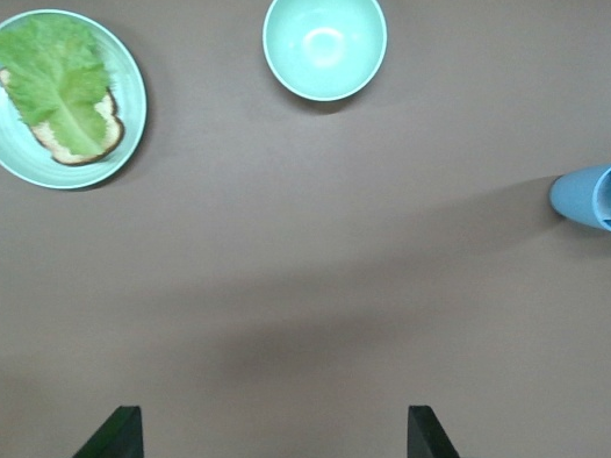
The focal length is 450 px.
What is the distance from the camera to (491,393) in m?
0.604

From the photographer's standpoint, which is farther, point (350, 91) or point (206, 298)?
point (206, 298)

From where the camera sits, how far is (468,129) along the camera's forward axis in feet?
1.855

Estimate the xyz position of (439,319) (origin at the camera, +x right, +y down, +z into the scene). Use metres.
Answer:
(0.177, 0.119, 0.590)

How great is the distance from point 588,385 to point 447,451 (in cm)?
62.6

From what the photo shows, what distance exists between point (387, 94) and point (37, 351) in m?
0.551

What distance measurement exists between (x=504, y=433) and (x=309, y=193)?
1.402 ft

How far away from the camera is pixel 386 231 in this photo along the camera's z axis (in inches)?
22.62

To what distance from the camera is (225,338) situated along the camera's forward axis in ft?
1.904

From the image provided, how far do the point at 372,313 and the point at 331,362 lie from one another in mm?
85

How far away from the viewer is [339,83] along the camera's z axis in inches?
21.09

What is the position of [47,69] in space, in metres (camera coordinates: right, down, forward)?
(-0.289, -0.178, 0.505)

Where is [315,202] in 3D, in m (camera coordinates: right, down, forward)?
(0.012, -0.032, 0.567)

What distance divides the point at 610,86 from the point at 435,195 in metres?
0.258

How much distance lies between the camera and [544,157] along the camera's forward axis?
1.881 ft

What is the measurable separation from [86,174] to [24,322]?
210 mm

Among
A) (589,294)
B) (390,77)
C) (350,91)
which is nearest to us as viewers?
(350,91)

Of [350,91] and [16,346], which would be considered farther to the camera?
[16,346]

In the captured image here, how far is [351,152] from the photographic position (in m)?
0.563

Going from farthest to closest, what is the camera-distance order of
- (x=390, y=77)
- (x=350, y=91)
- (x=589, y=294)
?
(x=589, y=294)
(x=390, y=77)
(x=350, y=91)

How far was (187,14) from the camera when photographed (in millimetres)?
538

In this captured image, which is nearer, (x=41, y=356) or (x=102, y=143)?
(x=102, y=143)

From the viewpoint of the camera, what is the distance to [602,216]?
1.615 feet
